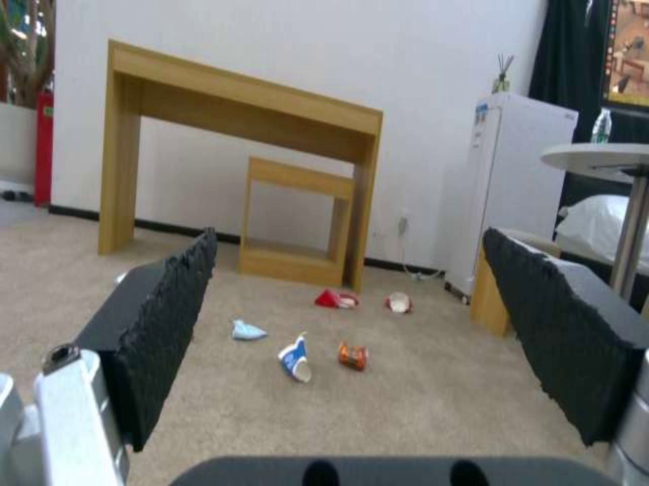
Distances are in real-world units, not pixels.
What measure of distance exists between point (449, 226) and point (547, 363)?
8.725ft

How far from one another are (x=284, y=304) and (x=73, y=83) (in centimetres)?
173.4

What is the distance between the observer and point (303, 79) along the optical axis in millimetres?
2248

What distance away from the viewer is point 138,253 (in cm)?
168.7

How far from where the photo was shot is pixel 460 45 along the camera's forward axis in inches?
95.70

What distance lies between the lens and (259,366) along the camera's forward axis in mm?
987

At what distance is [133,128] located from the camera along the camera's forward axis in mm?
1755

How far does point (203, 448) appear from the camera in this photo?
67.2 cm

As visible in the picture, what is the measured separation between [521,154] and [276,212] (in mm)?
1594

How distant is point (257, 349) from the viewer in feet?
3.492

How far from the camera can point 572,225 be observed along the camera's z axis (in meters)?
2.566

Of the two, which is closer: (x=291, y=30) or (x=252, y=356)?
(x=252, y=356)

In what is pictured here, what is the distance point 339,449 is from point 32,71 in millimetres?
2771

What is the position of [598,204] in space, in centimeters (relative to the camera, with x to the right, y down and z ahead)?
(209.0, -21.1, 244.0)

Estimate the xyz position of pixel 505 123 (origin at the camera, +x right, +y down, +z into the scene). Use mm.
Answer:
(1074, -527, 1912)

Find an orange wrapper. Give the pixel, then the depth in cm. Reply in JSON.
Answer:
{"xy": [352, 354], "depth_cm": 106.9}

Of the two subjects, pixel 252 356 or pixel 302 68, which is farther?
pixel 302 68

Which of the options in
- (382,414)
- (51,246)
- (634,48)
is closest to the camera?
(382,414)

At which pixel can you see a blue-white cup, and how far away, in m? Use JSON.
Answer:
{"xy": [296, 358], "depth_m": 0.978}
